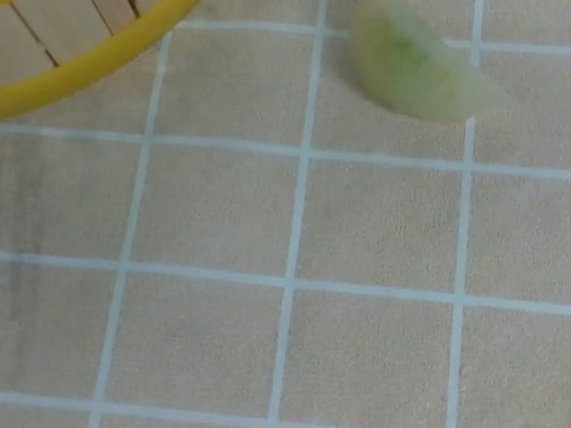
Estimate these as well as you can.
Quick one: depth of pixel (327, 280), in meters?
0.253 meters
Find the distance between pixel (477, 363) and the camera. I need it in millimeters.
242 millimeters
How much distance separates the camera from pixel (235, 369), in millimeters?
248 millimeters
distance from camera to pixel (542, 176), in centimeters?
25.7 centimeters
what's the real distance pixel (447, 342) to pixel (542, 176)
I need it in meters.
0.057 meters
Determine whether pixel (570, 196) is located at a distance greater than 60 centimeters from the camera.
no
